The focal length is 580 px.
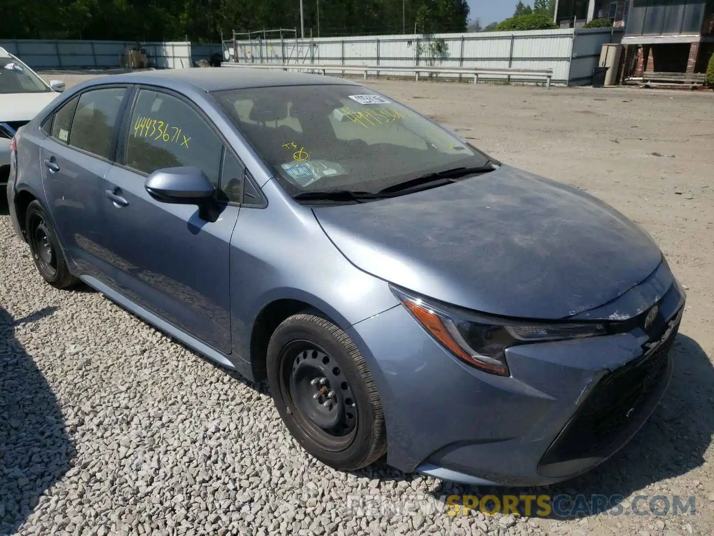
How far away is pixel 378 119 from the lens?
3.53 metres

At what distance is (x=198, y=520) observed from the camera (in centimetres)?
243

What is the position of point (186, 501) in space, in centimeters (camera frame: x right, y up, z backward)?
(-75, -102, -252)

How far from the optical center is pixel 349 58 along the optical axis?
34.8 meters

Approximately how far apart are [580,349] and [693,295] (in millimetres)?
2765

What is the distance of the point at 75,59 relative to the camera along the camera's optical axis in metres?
44.7

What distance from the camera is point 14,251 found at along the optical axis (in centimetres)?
549

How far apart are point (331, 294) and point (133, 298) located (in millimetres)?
1803

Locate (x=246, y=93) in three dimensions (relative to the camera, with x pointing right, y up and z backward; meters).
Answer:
(-0.62, 0.98, -3.23)

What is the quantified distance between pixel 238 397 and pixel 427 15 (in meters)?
61.0

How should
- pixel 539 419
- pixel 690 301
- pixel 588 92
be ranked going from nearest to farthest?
pixel 539 419, pixel 690 301, pixel 588 92

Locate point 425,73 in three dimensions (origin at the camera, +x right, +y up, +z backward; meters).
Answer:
(3.48, 9.92, -29.45)

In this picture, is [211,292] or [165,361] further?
[165,361]

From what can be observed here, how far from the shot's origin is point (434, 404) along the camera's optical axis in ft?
7.06

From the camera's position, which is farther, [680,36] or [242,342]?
[680,36]

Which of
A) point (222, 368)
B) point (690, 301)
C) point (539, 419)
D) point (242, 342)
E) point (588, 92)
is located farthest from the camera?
point (588, 92)

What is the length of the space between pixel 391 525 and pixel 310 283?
41.8 inches

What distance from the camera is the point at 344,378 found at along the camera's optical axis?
244cm

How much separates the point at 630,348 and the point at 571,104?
16887mm

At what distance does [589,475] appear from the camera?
8.63 ft

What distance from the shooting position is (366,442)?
242 centimetres

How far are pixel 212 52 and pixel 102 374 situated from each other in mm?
49396

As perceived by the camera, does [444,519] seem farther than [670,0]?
No
